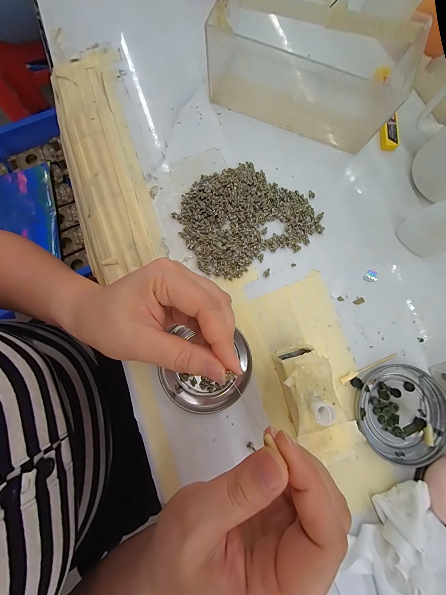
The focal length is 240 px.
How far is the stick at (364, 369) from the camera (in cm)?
22.1
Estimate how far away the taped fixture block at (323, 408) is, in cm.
19.5
